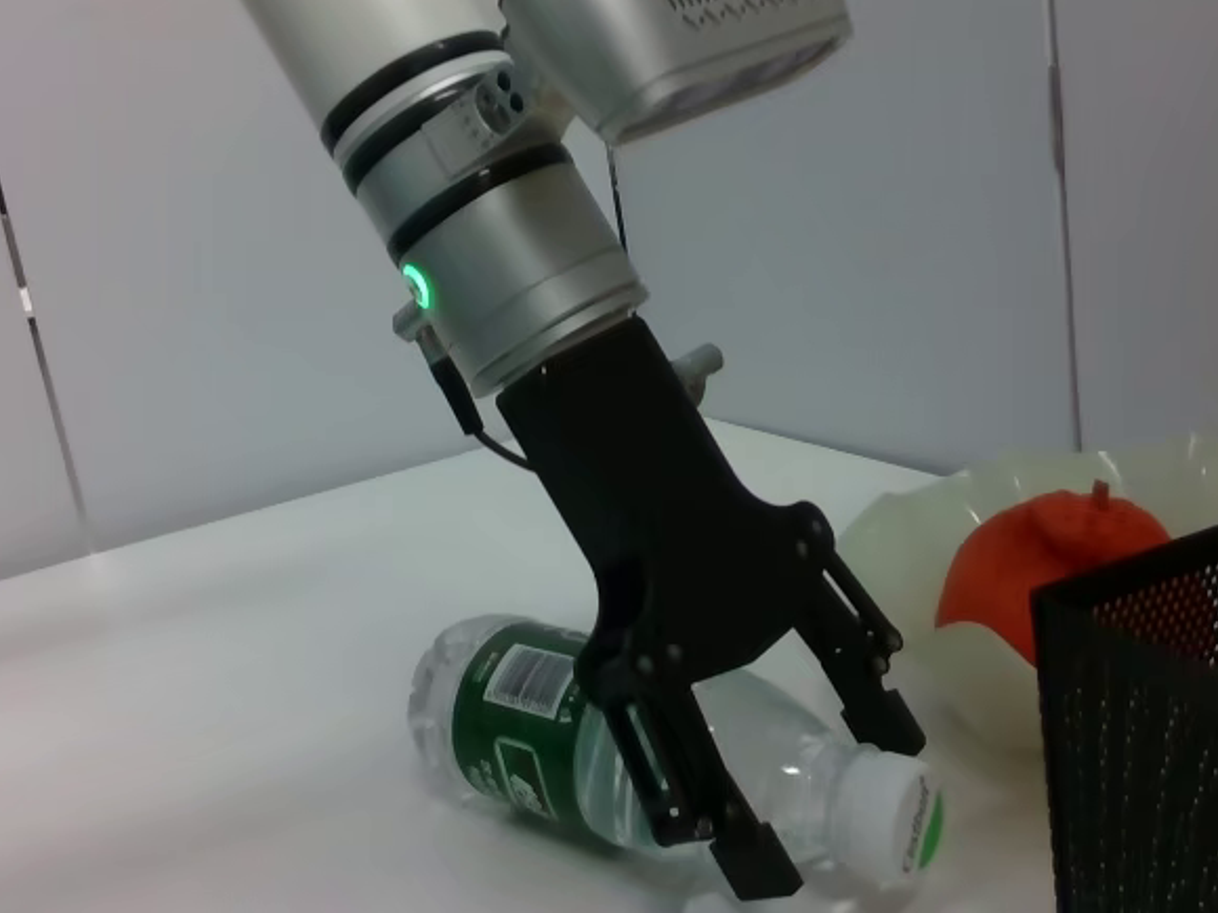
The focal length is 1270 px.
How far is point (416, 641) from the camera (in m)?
0.578
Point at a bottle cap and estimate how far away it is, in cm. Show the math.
Position in the image: (891, 807)
Opposite edges: (833, 808), (941, 830)
Size in pixels = √((941 - 833)² + (830 - 808)²) = 110 px
Physical size ≈ 2.9 cm
Depth = focal length × physical size / size in pixels = 1270 × 2.9 / 110 = 33.5 cm
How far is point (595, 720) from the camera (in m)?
0.373
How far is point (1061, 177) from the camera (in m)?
0.589
